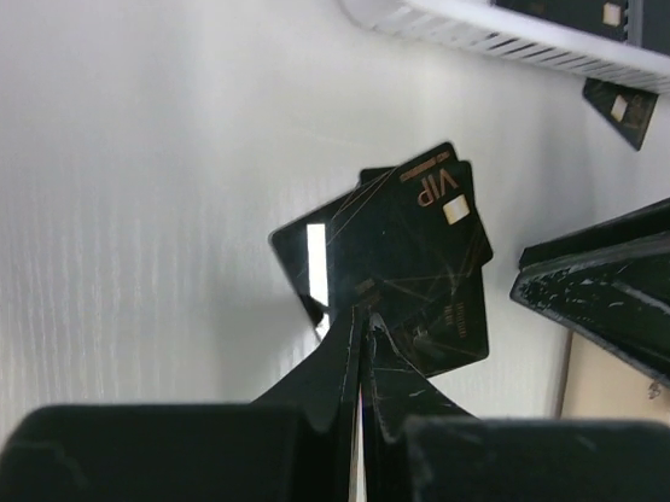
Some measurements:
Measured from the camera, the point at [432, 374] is 19 centimeters away.
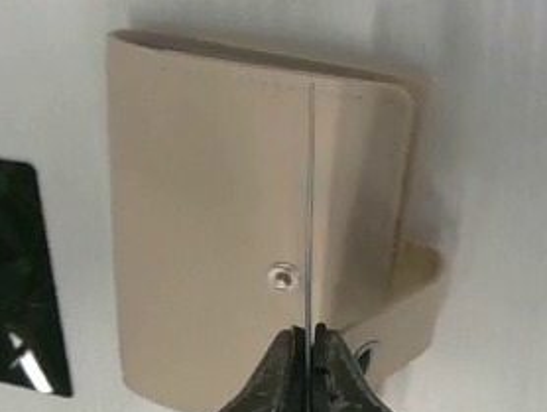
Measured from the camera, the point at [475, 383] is 20 centimeters away.
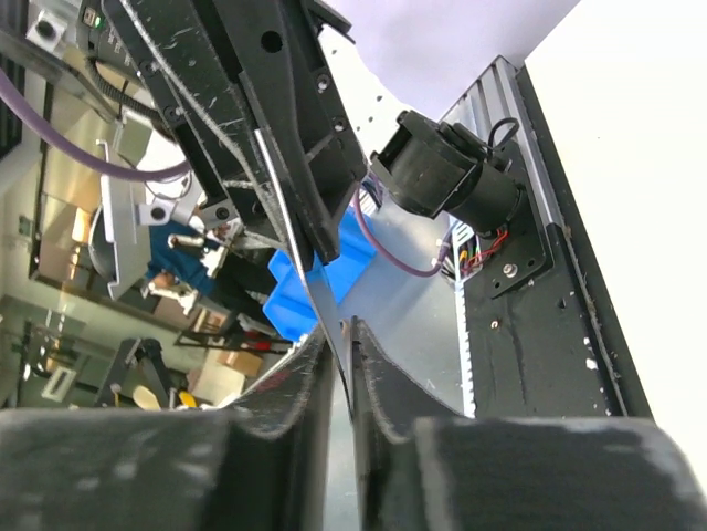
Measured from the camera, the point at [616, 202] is 34 centimeters away.
